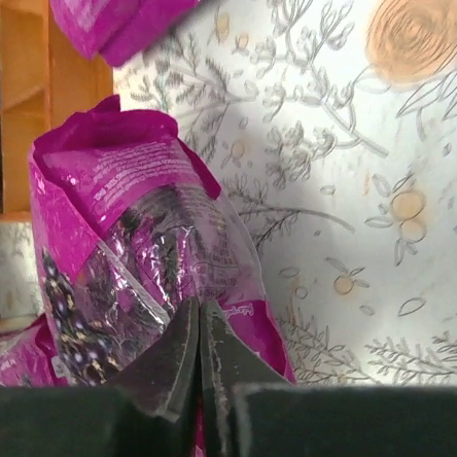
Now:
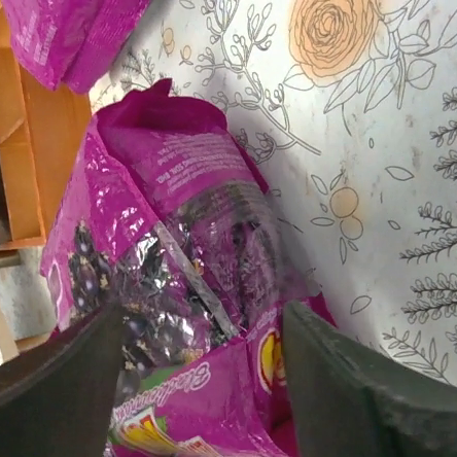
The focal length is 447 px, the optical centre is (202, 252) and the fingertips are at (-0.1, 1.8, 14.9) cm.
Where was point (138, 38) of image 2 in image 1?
[185, 21]
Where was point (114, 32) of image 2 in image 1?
[162, 11]
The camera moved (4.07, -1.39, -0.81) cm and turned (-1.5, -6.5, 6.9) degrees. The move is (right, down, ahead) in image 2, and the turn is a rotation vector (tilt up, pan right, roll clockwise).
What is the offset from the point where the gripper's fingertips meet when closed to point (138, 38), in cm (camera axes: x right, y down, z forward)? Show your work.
Match in image 1: (185, 21)
Lens distortion: small
With the camera's turn undone = (185, 21) rotated by (1.5, 6.5, -6.9) degrees = (207, 7)
Shift in x = 207 - 138 = 69 px
Pixels from centre = 207 - 202 = 5 px
Depth = (focal length * move right - pixels from centre * move ahead) / shift = (447 * 4.07 - 5 * (-0.81)) / 69 = (1819.29 - (-4.05)) / 69 = 1823.34 / 69 = 26.4 cm
Right of the camera = (x - centre x) * depth / focal length = (138 - 202) * 26.4 / 447 = -3.8 cm
Down from the camera = (y - centre y) * depth / focal length = (38 - 252) * 26.4 / 447 = -12.6 cm
From the fingertips = (right, down, depth) - fingertips = (-3.8, -12.6, 26.4) - (-0.1, 1.8, 14.9) = (-3.7, -14.4, 11.5) cm
Between the fingers? no
